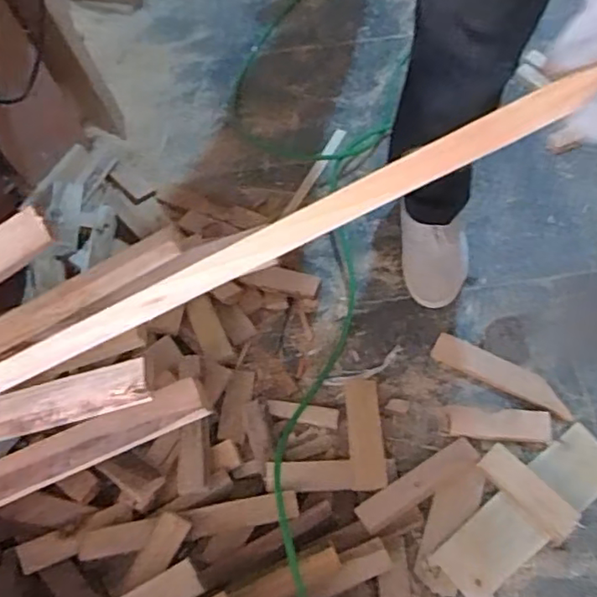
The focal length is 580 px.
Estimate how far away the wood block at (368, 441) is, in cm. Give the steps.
Endpoints: (357, 378), (372, 491)
Actual span: about 15.2 cm
Span in the image = sqrt((372 - 357)^2 + (491 - 378)^2) = 114 px
Distance from the camera = focal length * actual span / span in the image = 580 * 15.2 / 114 = 77.3 cm
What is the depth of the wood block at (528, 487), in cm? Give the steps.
Endpoints: (484, 454), (571, 533)
Actual span: about 14.4 cm
Span in the image = sqrt((571 - 484)^2 + (533 - 454)^2) = 118 px
Distance from the camera = focal length * actual span / span in the image = 580 * 14.4 / 118 = 70.8 cm
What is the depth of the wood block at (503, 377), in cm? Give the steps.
Endpoints: (430, 352), (574, 417)
Actual span: about 22.3 cm
Span in the image = sqrt((574 - 430)^2 + (417 - 352)^2) = 158 px
Distance from the camera = focal length * actual span / span in the image = 580 * 22.3 / 158 = 81.9 cm
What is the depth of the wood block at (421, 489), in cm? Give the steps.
Endpoints: (361, 523), (472, 445)
Actual span: about 16.9 cm
Span in the image = sqrt((472 - 361)^2 + (523 - 445)^2) = 136 px
Distance from the camera = focal length * actual span / span in the image = 580 * 16.9 / 136 = 72.1 cm
